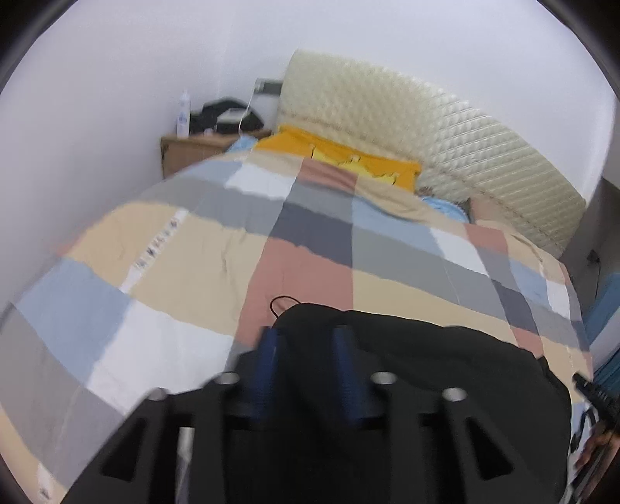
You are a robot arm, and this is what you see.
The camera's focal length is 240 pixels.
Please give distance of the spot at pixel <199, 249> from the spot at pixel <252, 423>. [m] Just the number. 0.379
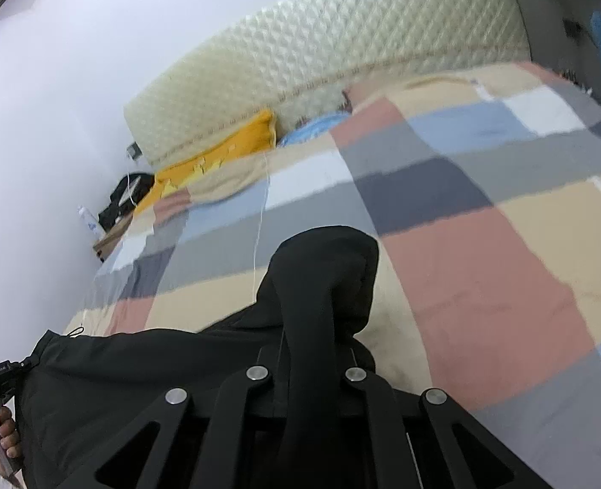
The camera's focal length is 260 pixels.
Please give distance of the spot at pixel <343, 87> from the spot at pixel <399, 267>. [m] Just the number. 0.753
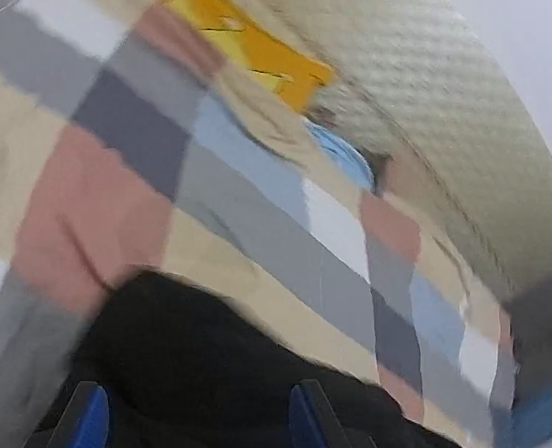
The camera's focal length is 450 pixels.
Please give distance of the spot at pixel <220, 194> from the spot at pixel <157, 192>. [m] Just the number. 0.126
